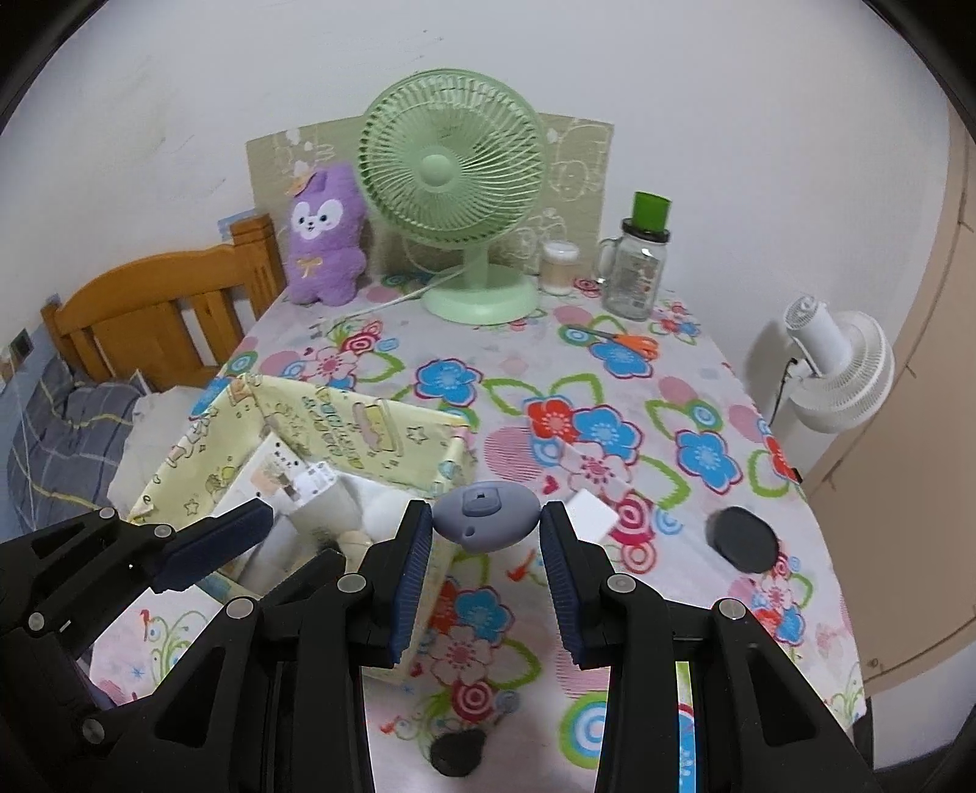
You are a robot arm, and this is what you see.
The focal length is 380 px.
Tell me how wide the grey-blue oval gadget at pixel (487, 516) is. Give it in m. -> 0.035 m
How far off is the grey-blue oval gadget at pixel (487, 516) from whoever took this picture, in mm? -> 118 mm
